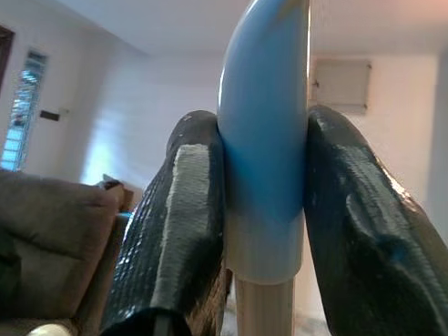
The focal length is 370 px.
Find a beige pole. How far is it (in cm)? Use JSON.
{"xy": [263, 310], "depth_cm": 10.3}
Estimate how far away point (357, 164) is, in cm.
6.5
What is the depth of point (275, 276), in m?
0.097
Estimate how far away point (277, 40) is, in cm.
7.4
